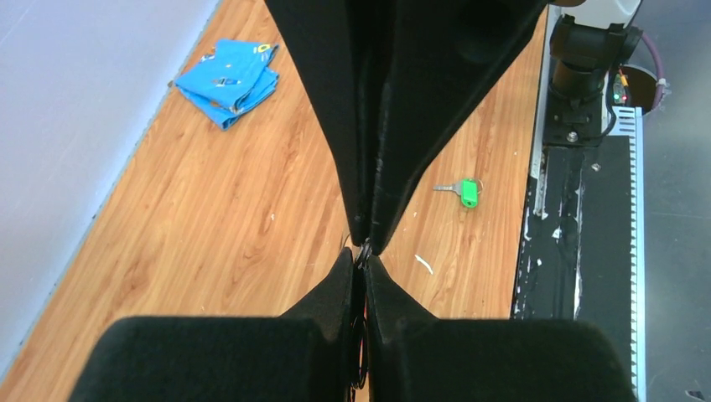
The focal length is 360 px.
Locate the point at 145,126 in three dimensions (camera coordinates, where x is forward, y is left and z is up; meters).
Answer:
(0.737, 0.445, 0.162)

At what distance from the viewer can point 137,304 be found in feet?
1.82

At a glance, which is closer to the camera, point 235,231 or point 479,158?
point 479,158

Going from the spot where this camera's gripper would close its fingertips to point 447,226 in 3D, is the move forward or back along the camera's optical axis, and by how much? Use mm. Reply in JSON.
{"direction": "forward", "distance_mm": 336}

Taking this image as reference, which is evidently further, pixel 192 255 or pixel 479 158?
pixel 192 255

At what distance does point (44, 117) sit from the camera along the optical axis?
0.58 metres

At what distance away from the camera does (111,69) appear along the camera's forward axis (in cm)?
66.3

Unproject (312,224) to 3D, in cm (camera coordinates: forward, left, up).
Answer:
(53.7, 7.3, -3.0)

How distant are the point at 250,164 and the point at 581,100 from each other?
0.52 m

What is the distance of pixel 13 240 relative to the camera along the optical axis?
56.5 centimetres

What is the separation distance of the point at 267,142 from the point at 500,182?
0.39 metres

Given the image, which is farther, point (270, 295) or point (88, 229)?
point (88, 229)

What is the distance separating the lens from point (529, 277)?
0.43 m

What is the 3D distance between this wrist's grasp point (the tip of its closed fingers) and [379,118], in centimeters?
8.7

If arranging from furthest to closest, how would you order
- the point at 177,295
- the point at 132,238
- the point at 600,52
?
the point at 132,238
the point at 177,295
the point at 600,52

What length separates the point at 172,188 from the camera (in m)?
0.64

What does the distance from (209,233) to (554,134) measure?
1.764ft

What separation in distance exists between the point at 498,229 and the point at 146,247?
55.2 centimetres

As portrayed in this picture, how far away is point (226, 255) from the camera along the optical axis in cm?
55.2

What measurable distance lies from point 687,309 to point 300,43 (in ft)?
1.64

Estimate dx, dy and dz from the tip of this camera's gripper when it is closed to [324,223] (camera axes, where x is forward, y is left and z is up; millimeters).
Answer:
(384, 54, -9)

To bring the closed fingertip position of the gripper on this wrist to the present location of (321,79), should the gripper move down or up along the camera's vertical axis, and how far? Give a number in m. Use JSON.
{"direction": "up", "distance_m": 0.041}

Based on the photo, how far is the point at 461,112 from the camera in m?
0.06

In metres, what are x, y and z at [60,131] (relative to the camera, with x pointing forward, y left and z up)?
(0.603, 0.508, 0.123)

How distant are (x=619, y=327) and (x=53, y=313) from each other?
813mm

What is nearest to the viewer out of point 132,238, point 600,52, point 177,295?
point 600,52

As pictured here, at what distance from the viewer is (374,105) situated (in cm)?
6.8
